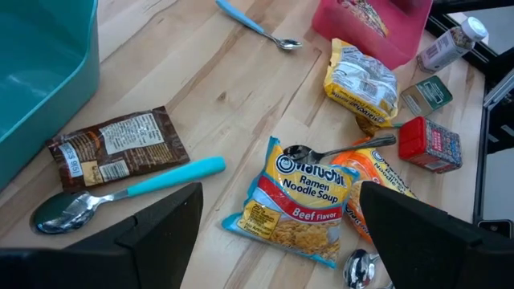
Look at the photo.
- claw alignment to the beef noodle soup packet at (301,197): Right: 3.4 cm, then down: 8.9 cm
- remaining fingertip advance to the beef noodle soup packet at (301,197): 14.5 cm
